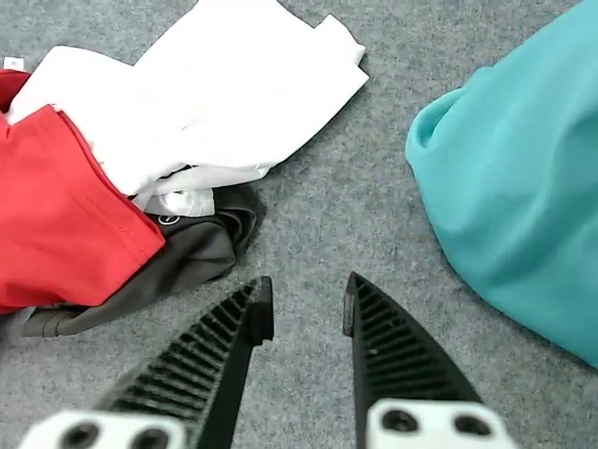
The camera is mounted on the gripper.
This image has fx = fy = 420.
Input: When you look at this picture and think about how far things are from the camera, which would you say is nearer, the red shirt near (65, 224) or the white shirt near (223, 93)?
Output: red shirt
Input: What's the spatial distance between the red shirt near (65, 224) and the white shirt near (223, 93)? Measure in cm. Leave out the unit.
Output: 13.1
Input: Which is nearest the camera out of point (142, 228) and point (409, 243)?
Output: point (142, 228)
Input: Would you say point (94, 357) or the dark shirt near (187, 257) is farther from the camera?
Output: point (94, 357)
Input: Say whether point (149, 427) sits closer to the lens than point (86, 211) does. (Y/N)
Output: Y
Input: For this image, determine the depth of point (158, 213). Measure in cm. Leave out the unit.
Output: 25.2
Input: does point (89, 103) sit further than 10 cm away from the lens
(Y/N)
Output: Y
